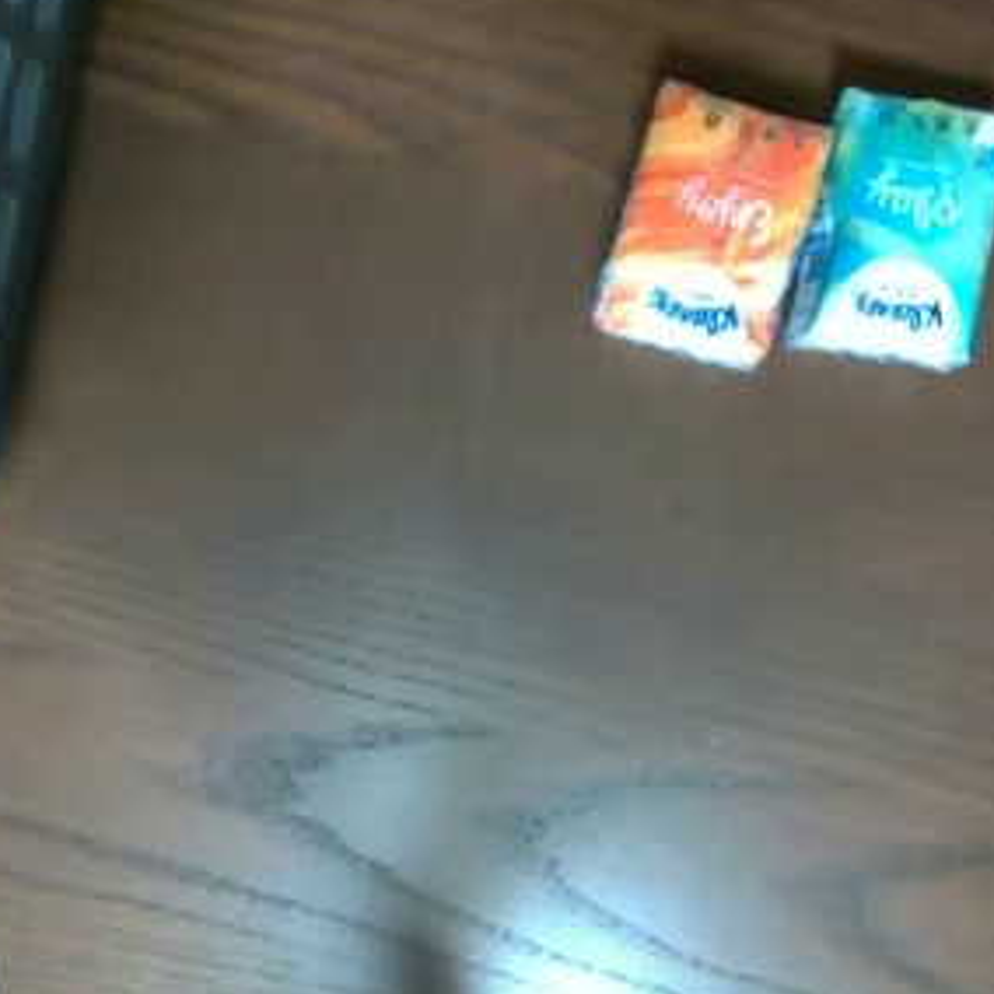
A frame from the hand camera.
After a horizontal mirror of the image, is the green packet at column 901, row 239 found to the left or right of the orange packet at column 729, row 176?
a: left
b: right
a
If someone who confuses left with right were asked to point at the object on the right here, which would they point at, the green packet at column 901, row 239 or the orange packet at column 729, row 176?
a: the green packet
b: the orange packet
b
